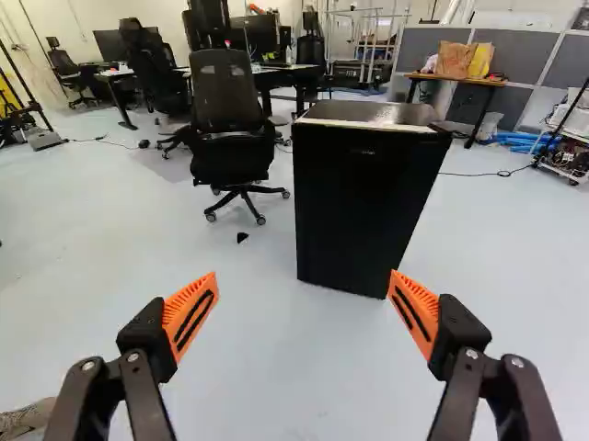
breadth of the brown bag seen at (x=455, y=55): 0.3 m.
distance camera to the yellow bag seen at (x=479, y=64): 2.2 m.
